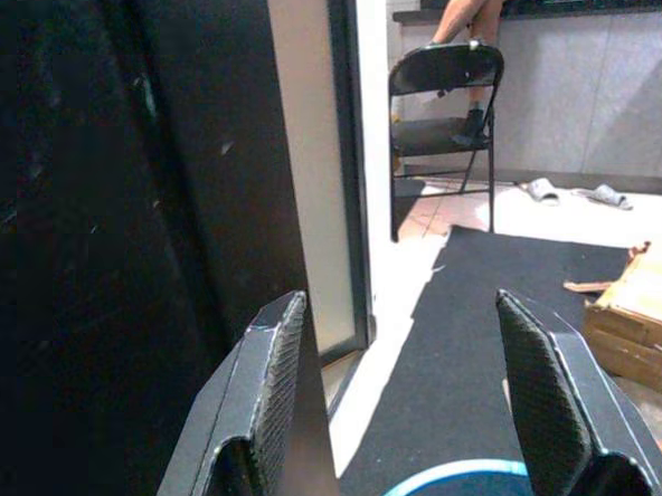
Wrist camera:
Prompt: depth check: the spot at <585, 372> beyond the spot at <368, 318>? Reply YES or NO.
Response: NO

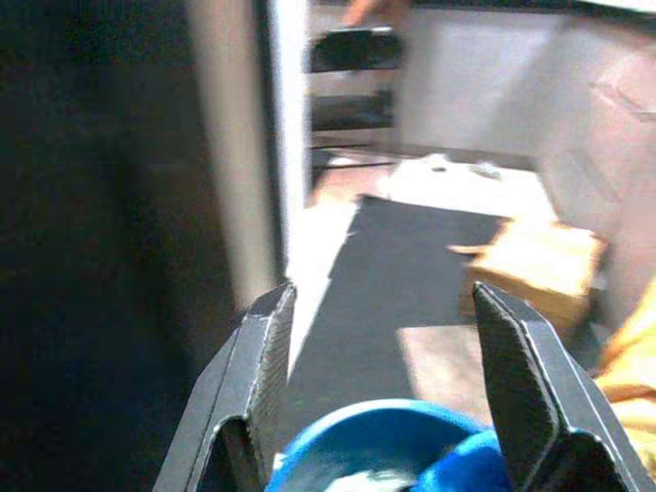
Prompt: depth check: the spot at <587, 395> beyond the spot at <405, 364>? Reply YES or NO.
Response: NO

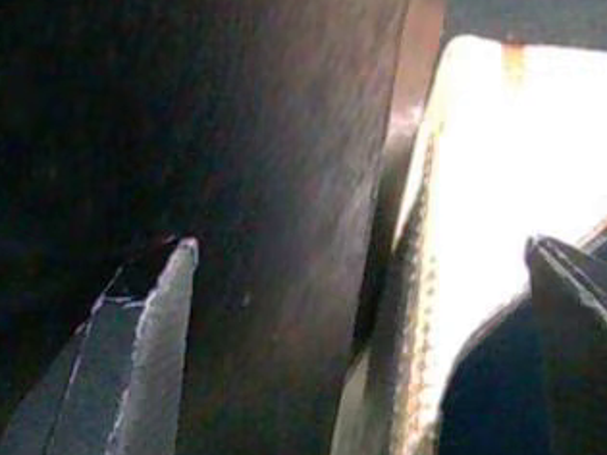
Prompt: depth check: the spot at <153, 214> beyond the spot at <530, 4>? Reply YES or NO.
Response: NO

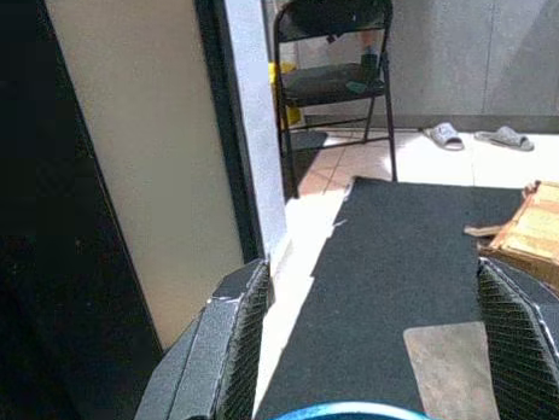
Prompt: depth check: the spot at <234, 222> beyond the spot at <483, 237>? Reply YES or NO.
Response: NO

